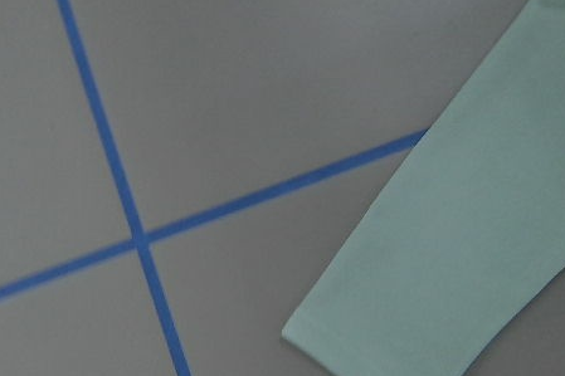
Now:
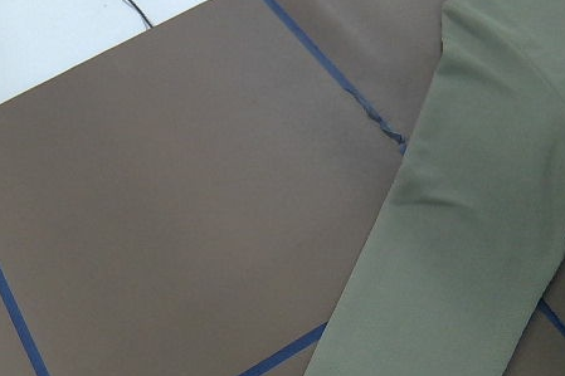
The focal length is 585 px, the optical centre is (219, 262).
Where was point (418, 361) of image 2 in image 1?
[520, 190]
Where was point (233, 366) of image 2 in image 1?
[312, 158]
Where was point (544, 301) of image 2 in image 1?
out of view
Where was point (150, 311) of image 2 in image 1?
[230, 81]
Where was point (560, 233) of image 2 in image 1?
out of view
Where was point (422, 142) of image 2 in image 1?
out of view
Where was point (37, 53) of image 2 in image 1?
out of view
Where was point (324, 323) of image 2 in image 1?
[424, 130]
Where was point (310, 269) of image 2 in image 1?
[422, 65]
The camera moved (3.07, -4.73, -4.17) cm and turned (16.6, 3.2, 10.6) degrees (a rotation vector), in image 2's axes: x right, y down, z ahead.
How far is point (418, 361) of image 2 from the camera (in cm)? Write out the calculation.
Match in image 1: (520, 190)
Lens distortion: small
With the camera's turn undone = (520, 190) rotated by (-16.6, -3.2, -10.6) degrees = (476, 310)
Parallax in x = 476 - 418 = 58 px
Pixels from centre = 476 - 219 = 257 px
Depth = (focal length * move right - pixels from centre * move ahead) / parallax = (585 * 3.07 - 257 * (-4.17)) / 58 = (1795.95 - (-1071.69)) / 58 = 2867.64 / 58 = 49.4 cm
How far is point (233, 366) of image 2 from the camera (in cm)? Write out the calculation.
Match in image 1: (312, 158)
Lens distortion: small
With the camera's turn undone = (312, 158) rotated by (-16.6, -3.2, -10.6) degrees = (273, 316)
Parallax in y = 316 - 366 = -50 px
Pixels from centre = 316 - 262 = 54 px
Depth = (focal length * move down - pixels from centre * move ahead) / parallax = (585 * (-4.73) - 54 * (-4.17)) / (-50) = (-2767.05 - (-225.18)) / (-50) = -2541.87 / (-50) = 50.8 cm
